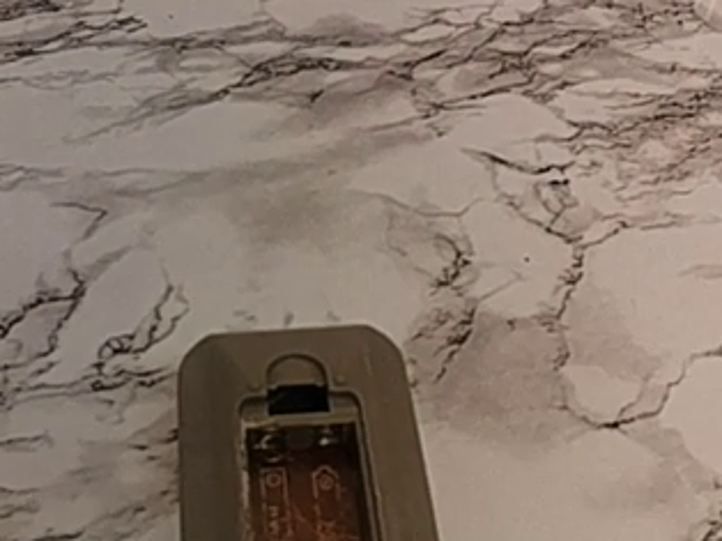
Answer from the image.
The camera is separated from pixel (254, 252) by 20.7 centimetres.
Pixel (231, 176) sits 22.6 centimetres from the camera.
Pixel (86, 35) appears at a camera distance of 27.4 centimetres.
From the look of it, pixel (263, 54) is 27.1 centimetres from the camera.
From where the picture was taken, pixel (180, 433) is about 15.2 centimetres away.
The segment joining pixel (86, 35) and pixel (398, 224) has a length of 14.8 centimetres.
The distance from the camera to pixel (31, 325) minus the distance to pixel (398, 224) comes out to -3.4 centimetres.
